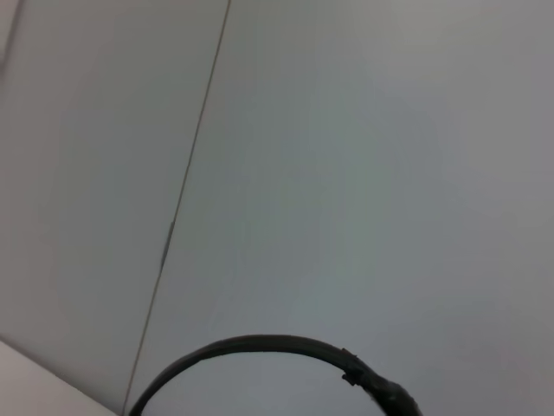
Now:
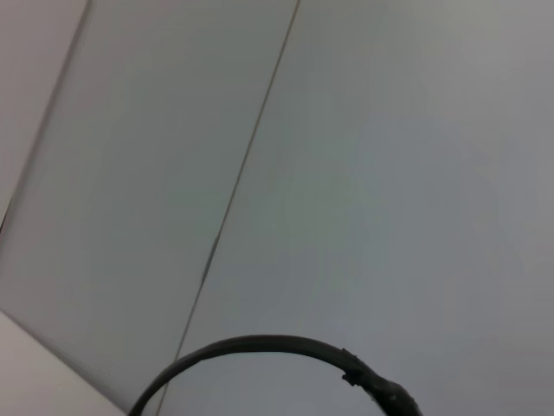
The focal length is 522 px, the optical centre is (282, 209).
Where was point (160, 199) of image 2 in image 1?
[112, 189]
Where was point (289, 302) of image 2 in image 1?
[247, 278]
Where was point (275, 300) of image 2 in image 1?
[234, 278]
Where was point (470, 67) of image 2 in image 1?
[402, 40]
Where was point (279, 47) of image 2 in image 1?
[219, 30]
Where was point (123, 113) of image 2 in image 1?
[67, 105]
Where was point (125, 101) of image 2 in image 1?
[68, 94]
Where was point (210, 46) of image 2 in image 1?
[151, 32]
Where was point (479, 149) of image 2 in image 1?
[414, 118]
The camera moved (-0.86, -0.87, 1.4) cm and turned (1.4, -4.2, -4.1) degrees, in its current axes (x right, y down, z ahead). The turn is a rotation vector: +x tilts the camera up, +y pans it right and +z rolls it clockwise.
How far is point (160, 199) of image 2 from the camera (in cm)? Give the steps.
Same point in image 1: (112, 189)
Lens distortion: small
Without the rotation = (112, 189) rotated by (-1.4, 4.2, 4.1) degrees = (155, 192)
Shift in y = 192 − 199 = -7 px, too small to triangulate
Depth ≈ 59.4 cm
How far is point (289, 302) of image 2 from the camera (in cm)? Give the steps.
Same point in image 1: (247, 278)
Lens distortion: small
Without the rotation = (247, 278) rotated by (-1.4, 4.2, 4.1) degrees = (280, 290)
Shift in y = 290 − 302 = -12 px
Pixels from centre = 290 − 209 = 81 px
Depth = (focal length × move down − pixels from centre × move ahead) / shift = (522 × (-0.87) − 81 × 1.4) / (-12) = (-454.14 − 113.4) / (-12) = -567.54 / (-12) = 47.3 cm
